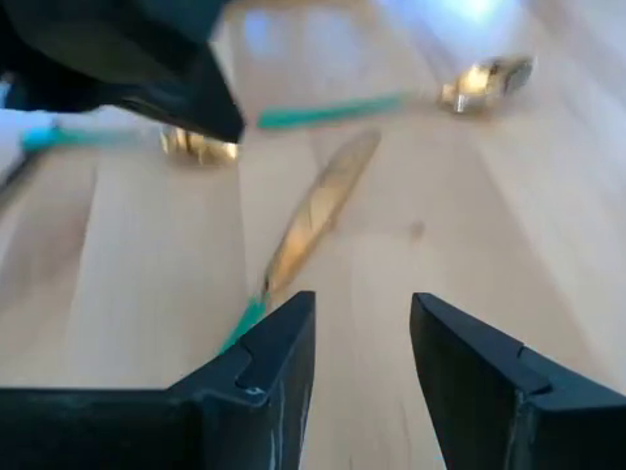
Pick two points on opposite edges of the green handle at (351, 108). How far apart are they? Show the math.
Physical size: about 9.7 cm
Opposite edges: (258, 121), (403, 102)
Size in the image = sqrt((403 - 258)^2 + (121 - 102)^2) = 146 px
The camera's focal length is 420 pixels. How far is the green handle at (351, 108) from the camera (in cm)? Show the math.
Distance = focal length * physical size / size in the image = 420 * 9.7 / 146 = 27.9 cm
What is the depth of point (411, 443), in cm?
15.9
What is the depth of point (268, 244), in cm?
22.3
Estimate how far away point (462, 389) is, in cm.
7.3
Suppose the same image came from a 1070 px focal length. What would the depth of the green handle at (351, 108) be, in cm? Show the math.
Distance = focal length * physical size / size in the image = 1070 * 9.7 / 146 = 71.1 cm
